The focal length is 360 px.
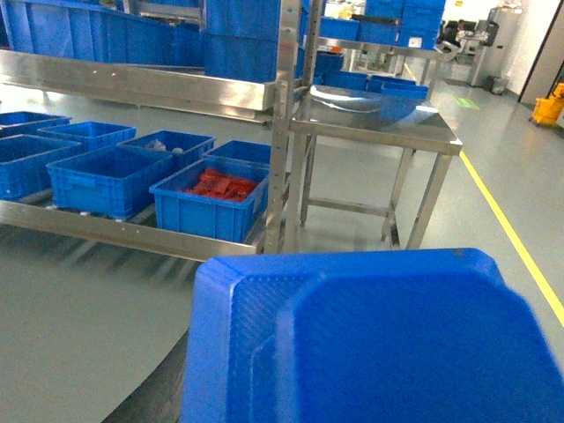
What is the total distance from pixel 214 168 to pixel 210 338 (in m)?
1.620

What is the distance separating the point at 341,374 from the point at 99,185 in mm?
1436

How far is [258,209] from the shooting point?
54.93 inches

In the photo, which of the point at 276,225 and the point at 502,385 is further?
the point at 276,225

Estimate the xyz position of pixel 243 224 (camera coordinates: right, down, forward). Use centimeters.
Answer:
(-16.2, 1.8, 124.2)

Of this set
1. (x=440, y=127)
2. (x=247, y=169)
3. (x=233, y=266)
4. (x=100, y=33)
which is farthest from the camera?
(x=247, y=169)

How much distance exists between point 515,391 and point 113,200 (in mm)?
1441

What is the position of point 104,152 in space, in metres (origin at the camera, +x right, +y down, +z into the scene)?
(-0.850, -0.308, 1.626)

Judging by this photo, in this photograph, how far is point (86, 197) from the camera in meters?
1.336

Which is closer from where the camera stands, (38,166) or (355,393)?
(355,393)

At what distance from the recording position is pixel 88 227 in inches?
51.64

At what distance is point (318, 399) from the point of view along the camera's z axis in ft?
0.190

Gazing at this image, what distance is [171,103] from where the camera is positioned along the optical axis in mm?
1001

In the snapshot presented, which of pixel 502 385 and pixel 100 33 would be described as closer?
pixel 502 385

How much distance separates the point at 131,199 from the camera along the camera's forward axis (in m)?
1.362

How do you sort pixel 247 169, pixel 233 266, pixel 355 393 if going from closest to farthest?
pixel 355 393, pixel 233 266, pixel 247 169

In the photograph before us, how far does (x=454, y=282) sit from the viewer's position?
0.228ft

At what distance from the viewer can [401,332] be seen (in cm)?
6.6

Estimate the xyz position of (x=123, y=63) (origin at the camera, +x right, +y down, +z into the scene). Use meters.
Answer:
(-0.538, -0.503, 1.149)

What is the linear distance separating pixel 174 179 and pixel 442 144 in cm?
95.5

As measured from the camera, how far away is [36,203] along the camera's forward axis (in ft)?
4.565

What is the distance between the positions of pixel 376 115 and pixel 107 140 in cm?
142.0

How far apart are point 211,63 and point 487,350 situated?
1.547 meters
